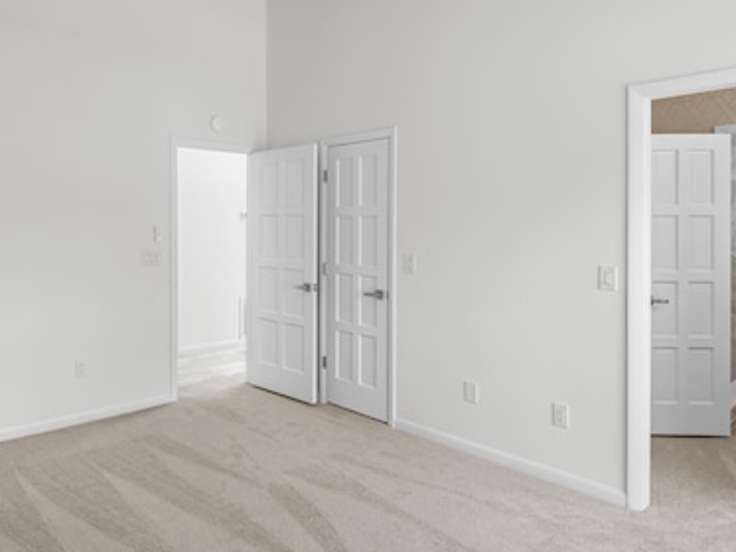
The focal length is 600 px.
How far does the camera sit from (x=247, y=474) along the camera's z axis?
3.42 meters

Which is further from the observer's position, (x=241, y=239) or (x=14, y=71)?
(x=241, y=239)

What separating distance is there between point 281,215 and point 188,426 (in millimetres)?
1826

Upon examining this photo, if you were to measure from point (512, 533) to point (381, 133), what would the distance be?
2.59 metres

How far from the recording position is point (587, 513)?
3275 millimetres

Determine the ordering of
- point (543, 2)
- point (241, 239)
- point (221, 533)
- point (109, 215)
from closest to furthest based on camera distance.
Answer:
point (221, 533)
point (543, 2)
point (109, 215)
point (241, 239)

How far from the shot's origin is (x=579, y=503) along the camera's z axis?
3.39 m

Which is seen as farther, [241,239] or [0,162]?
[241,239]

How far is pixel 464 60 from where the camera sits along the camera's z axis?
12.6ft

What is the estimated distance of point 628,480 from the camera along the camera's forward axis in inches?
132

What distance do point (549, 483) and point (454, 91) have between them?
2366 millimetres

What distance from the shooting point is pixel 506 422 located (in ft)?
12.5

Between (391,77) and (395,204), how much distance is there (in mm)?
894

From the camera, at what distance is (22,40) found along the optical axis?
11.6 ft

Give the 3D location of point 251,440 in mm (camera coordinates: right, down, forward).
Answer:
(-777, 1065, 3948)

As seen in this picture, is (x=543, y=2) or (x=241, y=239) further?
(x=241, y=239)

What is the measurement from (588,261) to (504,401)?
98 cm

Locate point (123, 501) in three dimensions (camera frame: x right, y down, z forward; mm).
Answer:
(-1249, 1143, 2993)

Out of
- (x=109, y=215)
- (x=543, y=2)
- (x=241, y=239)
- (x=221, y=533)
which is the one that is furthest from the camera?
(x=241, y=239)

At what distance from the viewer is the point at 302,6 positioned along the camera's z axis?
15.6ft

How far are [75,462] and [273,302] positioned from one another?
6.80 feet

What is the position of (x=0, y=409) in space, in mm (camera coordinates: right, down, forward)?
(-2385, 870, 3664)

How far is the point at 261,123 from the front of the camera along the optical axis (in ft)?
16.9
